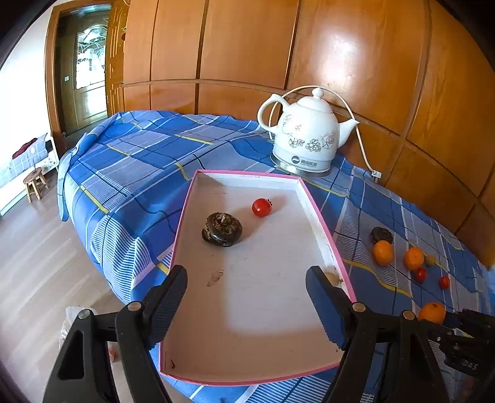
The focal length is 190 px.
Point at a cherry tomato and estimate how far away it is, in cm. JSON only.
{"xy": [262, 206], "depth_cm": 27.2}
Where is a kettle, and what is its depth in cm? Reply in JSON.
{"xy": [308, 132], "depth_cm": 34.4}
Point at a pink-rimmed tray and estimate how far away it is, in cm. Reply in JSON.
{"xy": [246, 323], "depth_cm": 16.6}
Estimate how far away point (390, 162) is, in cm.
43.0
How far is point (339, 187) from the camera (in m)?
0.38
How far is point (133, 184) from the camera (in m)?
0.31
